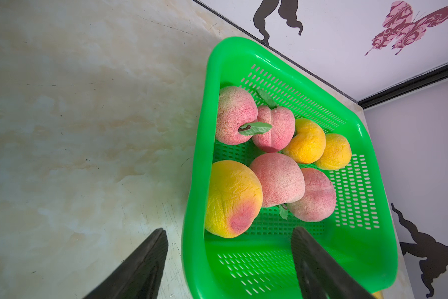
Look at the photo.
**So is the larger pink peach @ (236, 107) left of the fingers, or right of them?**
Right.

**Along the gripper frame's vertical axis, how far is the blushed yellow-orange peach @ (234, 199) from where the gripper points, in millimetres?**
27 mm down.

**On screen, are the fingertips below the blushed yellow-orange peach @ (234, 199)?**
Yes.

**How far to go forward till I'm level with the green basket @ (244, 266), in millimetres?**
About 44 mm.

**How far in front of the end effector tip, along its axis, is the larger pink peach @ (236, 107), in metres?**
About 0.131 m.

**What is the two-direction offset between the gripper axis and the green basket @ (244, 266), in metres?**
0.019 m right, 0.105 m down.

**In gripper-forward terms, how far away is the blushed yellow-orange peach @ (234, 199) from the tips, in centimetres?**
About 5.7 cm.

